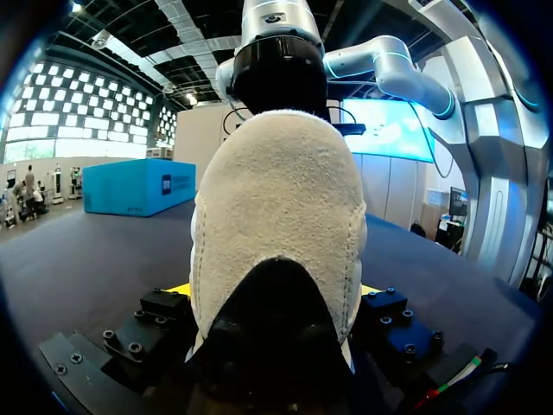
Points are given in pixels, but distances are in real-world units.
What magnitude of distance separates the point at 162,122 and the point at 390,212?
6.57m

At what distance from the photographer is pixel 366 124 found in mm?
1630

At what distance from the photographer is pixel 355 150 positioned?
5.745ft

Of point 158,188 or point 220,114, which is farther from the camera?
point 220,114

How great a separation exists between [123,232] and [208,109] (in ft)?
8.48

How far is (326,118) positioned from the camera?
146mm

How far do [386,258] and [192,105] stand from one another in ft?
21.54

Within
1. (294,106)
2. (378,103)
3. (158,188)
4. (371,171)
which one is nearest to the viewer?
(294,106)

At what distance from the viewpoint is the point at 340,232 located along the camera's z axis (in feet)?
0.18

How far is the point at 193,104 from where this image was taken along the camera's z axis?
4.80 metres

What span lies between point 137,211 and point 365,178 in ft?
7.87

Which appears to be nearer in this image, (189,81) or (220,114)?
(220,114)

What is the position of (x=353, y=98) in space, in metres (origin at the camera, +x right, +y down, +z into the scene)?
(0.893, -1.278, 1.647)

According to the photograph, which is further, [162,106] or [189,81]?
[162,106]

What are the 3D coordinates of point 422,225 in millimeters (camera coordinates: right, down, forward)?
(2282, 208, 2136)

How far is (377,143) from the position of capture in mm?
1605

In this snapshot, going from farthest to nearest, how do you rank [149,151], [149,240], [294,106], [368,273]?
[149,151], [149,240], [368,273], [294,106]

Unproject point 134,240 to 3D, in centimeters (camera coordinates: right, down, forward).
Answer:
(-22.5, 4.6, 22.6)

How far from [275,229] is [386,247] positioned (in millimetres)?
293

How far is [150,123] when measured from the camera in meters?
4.36

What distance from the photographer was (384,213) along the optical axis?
88.90 inches

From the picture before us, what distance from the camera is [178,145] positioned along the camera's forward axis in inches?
93.67

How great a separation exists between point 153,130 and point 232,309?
648.2cm
